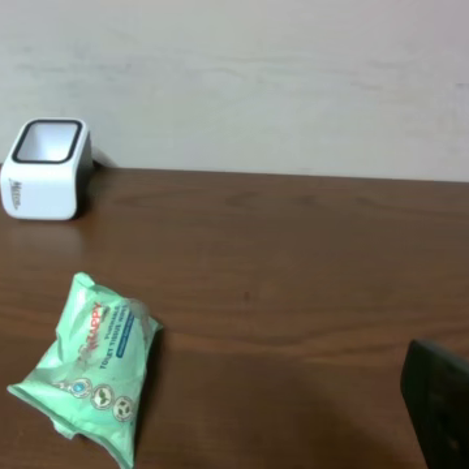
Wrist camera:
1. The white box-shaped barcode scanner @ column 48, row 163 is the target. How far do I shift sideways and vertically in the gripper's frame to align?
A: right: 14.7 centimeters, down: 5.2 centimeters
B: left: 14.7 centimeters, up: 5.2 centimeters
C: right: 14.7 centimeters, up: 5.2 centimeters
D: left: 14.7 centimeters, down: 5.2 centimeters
D: left: 14.7 centimeters, down: 5.2 centimeters
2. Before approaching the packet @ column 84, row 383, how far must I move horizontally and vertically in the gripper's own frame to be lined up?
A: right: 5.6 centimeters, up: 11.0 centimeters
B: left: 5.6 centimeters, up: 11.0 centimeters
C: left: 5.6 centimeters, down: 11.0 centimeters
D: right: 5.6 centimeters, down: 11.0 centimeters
C: left: 5.6 centimeters, down: 11.0 centimeters
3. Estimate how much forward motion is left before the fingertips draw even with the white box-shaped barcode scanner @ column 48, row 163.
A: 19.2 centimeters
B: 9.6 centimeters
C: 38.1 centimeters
C: 38.1 centimeters
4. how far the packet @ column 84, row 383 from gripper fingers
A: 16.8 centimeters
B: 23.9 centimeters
A: 16.8 centimeters
